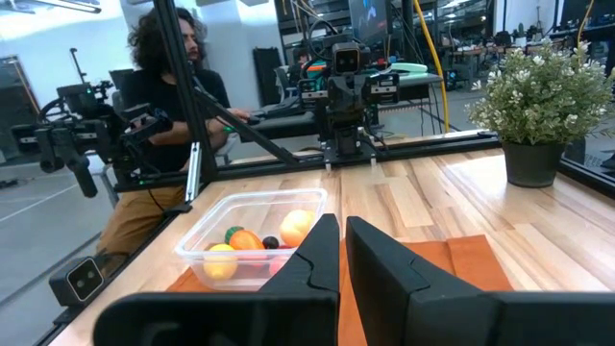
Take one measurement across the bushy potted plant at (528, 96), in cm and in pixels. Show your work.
Real span: about 15.7 cm
Edges: (494, 67), (578, 138)
Span in the image = sqrt((578 - 494)^2 + (138 - 67)^2) = 110 px
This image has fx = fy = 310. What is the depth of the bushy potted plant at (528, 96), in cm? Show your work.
Distance from the camera = focal length * real span / span in the image = 310 * 15.7 / 110 = 44.2 cm
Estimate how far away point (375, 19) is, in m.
1.088
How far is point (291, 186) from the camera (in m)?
0.697
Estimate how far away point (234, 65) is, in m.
4.868
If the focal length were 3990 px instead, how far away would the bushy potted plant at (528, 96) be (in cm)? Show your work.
Distance from the camera = focal length * real span / span in the image = 3990 * 15.7 / 110 = 569.5 cm
